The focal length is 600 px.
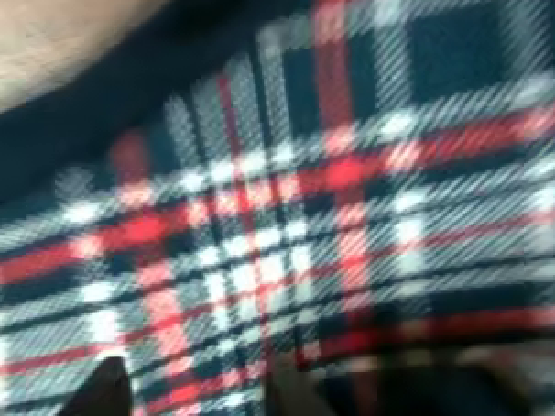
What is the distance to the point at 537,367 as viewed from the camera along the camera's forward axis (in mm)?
135

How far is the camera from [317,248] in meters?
0.12

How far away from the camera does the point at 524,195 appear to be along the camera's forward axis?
12.5 centimetres

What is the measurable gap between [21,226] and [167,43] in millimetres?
49

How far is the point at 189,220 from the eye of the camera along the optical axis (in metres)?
0.12

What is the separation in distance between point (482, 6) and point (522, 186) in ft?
0.12

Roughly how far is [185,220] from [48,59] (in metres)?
0.05

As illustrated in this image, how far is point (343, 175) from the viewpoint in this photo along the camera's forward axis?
0.400ft

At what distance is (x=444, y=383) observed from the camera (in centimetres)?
13.5

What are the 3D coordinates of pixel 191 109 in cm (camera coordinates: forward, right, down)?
(11.6, -1.7, -2.0)

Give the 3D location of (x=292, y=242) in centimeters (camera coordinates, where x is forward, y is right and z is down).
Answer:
(12.4, 0.3, 0.7)

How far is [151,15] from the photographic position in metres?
0.13

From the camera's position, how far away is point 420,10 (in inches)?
4.59

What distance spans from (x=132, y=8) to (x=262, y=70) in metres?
0.04

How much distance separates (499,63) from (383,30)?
2.4cm

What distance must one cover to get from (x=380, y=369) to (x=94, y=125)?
0.08 metres

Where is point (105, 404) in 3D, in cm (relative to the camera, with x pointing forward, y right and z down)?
(7.5, -2.2, 2.5)

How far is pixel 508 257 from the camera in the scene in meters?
0.13
